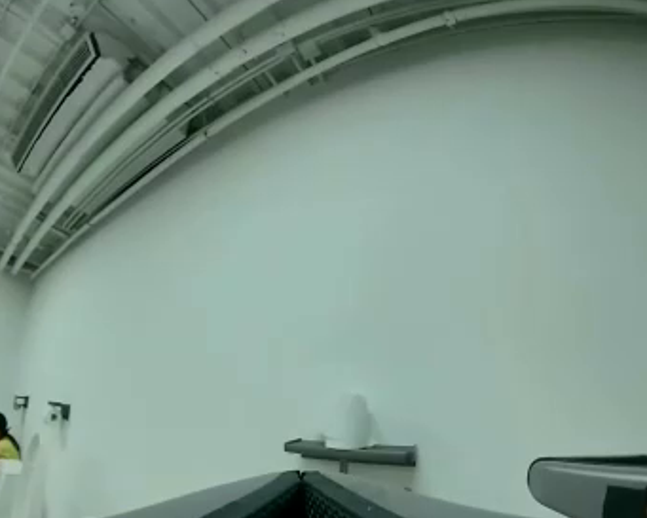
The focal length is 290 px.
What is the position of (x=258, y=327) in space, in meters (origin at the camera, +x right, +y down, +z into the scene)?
(-0.211, 0.219, 0.900)

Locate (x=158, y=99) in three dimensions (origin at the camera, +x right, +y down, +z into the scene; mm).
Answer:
(-939, -1000, 1532)

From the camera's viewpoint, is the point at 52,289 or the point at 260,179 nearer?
the point at 260,179

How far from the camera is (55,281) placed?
7.313 feet

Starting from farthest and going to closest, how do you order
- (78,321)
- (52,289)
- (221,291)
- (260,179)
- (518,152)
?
(52,289)
(78,321)
(260,179)
(221,291)
(518,152)

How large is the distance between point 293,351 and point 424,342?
0.37 metres

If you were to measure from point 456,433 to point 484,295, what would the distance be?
34.1 centimetres

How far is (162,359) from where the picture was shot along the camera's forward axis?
3.387ft

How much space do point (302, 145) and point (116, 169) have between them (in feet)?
4.89

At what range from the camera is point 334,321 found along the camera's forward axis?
0.80 metres

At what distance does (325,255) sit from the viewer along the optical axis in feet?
3.06

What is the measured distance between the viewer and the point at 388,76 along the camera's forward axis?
1301 mm

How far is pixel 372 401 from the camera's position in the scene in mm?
644

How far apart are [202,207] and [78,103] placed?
3.725ft

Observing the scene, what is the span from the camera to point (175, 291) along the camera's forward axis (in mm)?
1193

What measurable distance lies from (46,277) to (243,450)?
3484 millimetres

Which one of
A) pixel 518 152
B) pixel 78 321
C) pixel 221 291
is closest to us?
pixel 518 152

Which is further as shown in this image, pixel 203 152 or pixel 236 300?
pixel 203 152

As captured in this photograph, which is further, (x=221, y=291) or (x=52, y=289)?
(x=52, y=289)

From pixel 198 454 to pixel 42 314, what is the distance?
109.99 inches

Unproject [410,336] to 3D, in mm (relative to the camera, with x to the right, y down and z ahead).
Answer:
(223, 189, 692)

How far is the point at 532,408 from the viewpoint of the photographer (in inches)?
19.69

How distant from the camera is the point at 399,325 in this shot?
719mm
